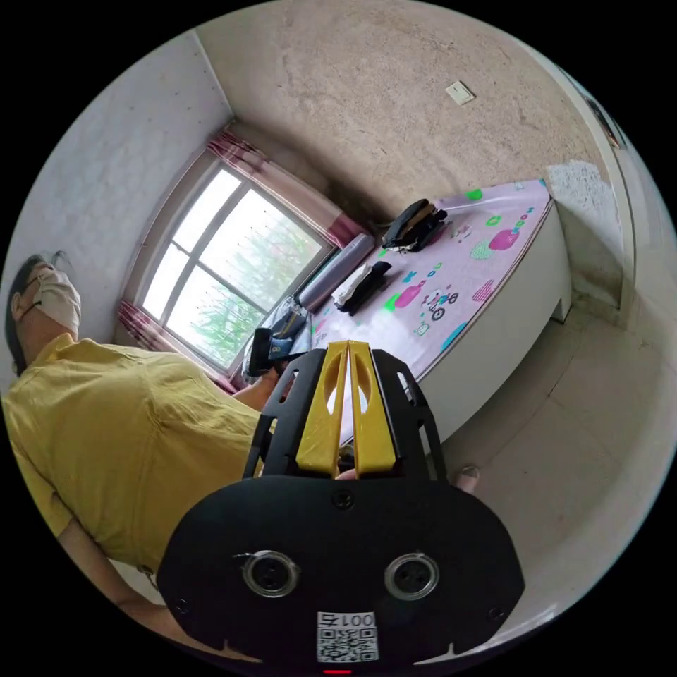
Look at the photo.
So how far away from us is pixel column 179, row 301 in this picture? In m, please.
2.16
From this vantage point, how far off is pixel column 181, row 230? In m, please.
1.81
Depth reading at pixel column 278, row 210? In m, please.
2.01
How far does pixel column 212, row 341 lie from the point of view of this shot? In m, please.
2.53
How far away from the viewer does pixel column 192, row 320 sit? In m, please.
2.32
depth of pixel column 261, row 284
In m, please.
2.38
